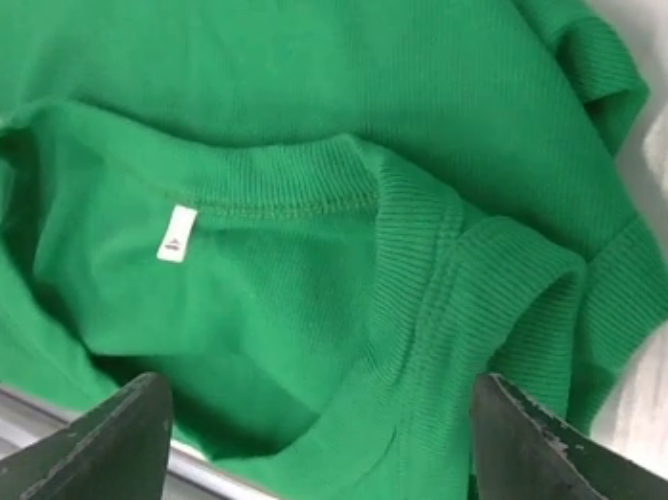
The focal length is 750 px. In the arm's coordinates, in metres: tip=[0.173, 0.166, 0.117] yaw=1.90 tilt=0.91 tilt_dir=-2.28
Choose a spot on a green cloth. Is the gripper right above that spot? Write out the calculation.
Green cloth: pixel (314, 46)
Going straight down, the gripper lands at: (436, 340)
Error right in the image ≈ -0.050 m
Error up in the image ≈ 0.082 m
Image right, in the arm's axes = (cos(yaw), sin(yaw)) = (cos(1.90), sin(1.90)) = (-0.323, 0.946)
Image up, in the arm's axes = (-sin(yaw), cos(yaw)) = (-0.946, -0.323)
Move = error right × image right + error up × image up = -0.050 × (-0.323, 0.946) + 0.082 × (-0.946, -0.323) = (-0.061, -0.074) m
Target = tip + move = (0.173, 0.166) + (-0.061, -0.074) = (0.112, 0.092) m
Length of the move = √((-0.061)² + (-0.074)²) = 0.096 m
Lined up (within 0.02 m)? 0.096 ≥ 0.02, so no
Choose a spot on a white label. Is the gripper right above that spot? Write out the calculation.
White label: pixel (175, 246)
Going straight down, the gripper lands at: (436, 340)
Error right in the image ≈ -0.093 m
Error up in the image ≈ 0.020 m
Image right, in the arm's axes = (cos(yaw), sin(yaw)) = (cos(1.90), sin(1.90)) = (-0.323, 0.946)
Image up, in the arm's axes = (-sin(yaw), cos(yaw)) = (-0.946, -0.323)
Move = error right × image right + error up × image up = -0.093 × (-0.323, 0.946) + 0.020 × (-0.946, -0.323) = (0.011, -0.094) m
Target = tip + move = (0.173, 0.166) + (0.011, -0.094) = (0.184, 0.072) m
Length of the move = √(0.011² + (-0.094)²) = 0.095 m
Lined up (within 0.02 m)? 0.095 ≥ 0.02, so no
